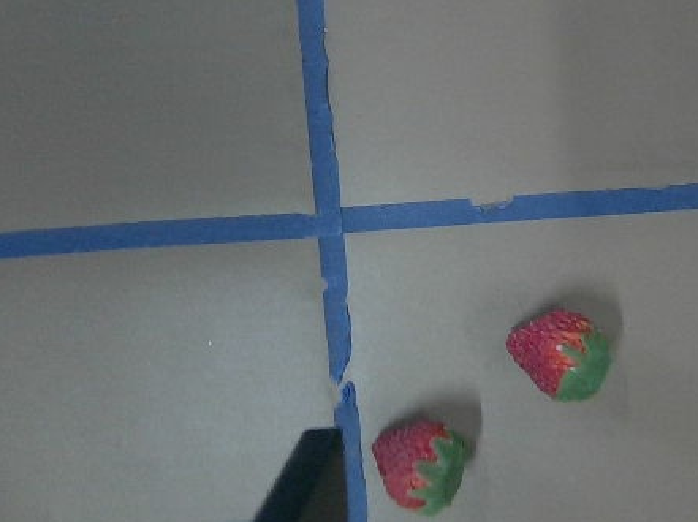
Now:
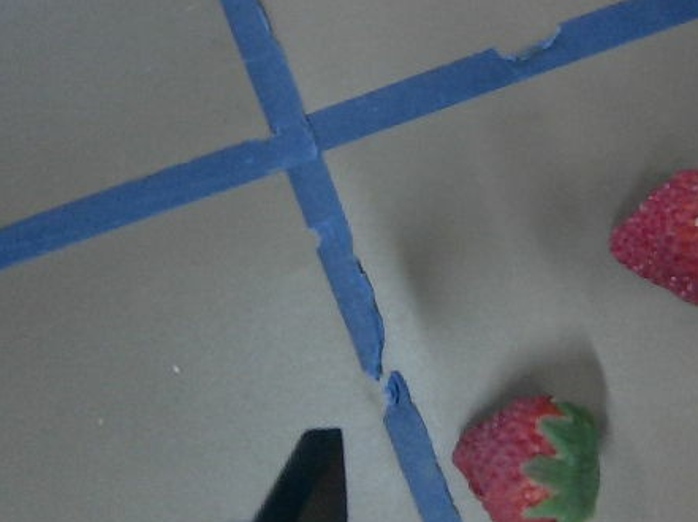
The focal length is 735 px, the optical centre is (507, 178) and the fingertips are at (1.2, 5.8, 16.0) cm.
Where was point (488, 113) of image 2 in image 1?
[455, 237]
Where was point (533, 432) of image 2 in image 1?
[426, 444]
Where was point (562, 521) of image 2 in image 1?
[429, 503]
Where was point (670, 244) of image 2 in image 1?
[538, 354]
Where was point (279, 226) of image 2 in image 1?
[303, 271]
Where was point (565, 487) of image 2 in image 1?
[437, 483]
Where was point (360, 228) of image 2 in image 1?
[354, 286]
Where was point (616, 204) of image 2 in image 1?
[519, 315]
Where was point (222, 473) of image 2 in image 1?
[220, 418]
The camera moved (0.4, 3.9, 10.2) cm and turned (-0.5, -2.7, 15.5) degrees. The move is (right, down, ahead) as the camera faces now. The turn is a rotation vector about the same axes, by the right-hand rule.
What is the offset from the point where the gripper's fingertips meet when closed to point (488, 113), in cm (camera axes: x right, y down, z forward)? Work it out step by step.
In image 1: (455, 237)
Lens distortion: small
With the camera's turn undone = (455, 237) rotated by (0.5, 2.7, -15.5) degrees = (506, 238)
Disparity in y = 238 - 113 = 125 px
Pixels from centre = 238 - 178 = 60 px
Depth = (focal length * move down - pixels from centre * move ahead) / disparity = (735 * 3.9 - 60 * 10.2) / 125 = (2866.5 - 612) / 125 = 2254.5 / 125 = 18.0 cm
Right of the camera = (x - centre x) * depth / focal length = (488 - 507) * 18.0 / 735 = -0.5 cm
Down from the camera = (y - centre y) * depth / focal length = (113 - 178) * 18.0 / 735 = -1.6 cm
Offset = (right, down, depth) - fingertips = (-0.5, -1.6, 18.0) - (1.2, 5.8, 16.0) = (-1.7, -7.4, 2.0) cm
Is that point where the fingertips would close? no
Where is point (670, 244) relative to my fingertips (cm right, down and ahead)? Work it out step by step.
In image 1: (538, 354)
Lens distortion: small
With the camera's turn undone = (538, 354) rotated by (0.5, 2.7, -15.5) degrees = (618, 329)
Disparity in y = 329 - 244 = 85 px
Pixels from centre = 329 - 178 = 151 px
Depth = (focal length * move down - pixels from centre * move ahead) / disparity = (735 * 3.9 - 151 * 10.2) / 85 = (2866.5 - 1540.2) / 85 = 1326.3 / 85 = 15.6 cm
Right of the camera = (x - centre x) * depth / focal length = (670 - 507) * 15.6 / 735 = 3.5 cm
Down from the camera = (y - centre y) * depth / focal length = (244 - 178) * 15.6 / 735 = 1.4 cm
Offset = (right, down, depth) - fingertips = (3.5, 1.4, 15.6) - (1.2, 5.8, 16.0) = (2.3, -4.4, -0.4) cm
Is that point where the fingertips would close? no
